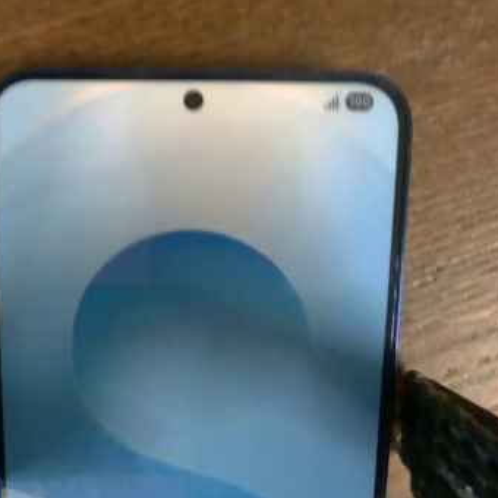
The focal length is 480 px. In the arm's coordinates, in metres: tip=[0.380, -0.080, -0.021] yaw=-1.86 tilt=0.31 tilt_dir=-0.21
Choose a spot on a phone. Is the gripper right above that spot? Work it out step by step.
Phone: pixel (195, 296)
Going straight down, the gripper lands at: (197, 406)
Offset right in the picture ≈ 0.000 m
Offset up in the picture ≈ 0.026 m
Picture right, in the arm's axes = (cos(yaw), sin(yaw)) = (cos(-1.86), sin(-1.86)) = (-0.285, -0.958)
Picture up, in the arm's axes = (-sin(yaw), cos(yaw)) = (0.958, -0.285)
Move = offset right × picture right + offset up × picture up = 0.000 × (-0.285, -0.958) + 0.026 × (0.958, -0.285) = (0.025, -0.007) m
Target = tip + move = (0.380, -0.080) + (0.025, -0.007) = (0.405, -0.087) m
Distance to move = √(0.025² + (-0.007)²) = 0.026 m
Lined up (within 0.02 m)? 0.026 ≥ 0.02, so no
